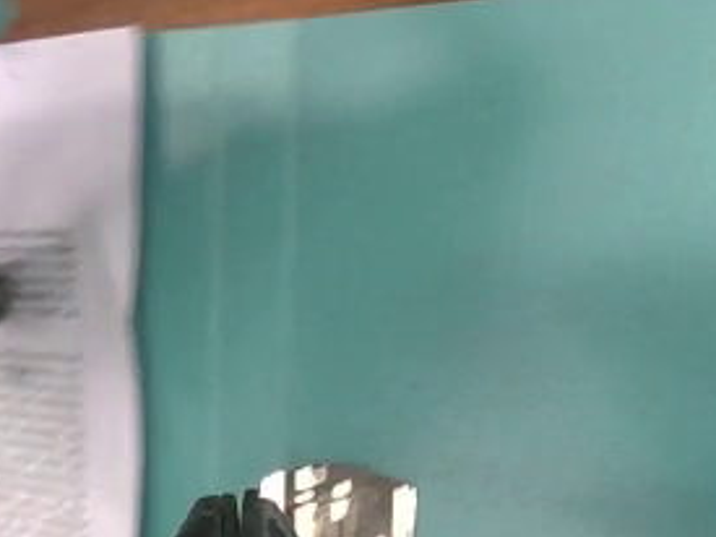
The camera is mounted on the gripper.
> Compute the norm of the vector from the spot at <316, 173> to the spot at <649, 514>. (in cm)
10.7 cm
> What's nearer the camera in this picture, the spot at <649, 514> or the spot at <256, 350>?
the spot at <649, 514>
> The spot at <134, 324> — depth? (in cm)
27.1 cm
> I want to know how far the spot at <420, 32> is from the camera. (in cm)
23.7 cm
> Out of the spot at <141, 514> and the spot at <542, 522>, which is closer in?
the spot at <542, 522>
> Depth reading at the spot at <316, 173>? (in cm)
24.8 cm
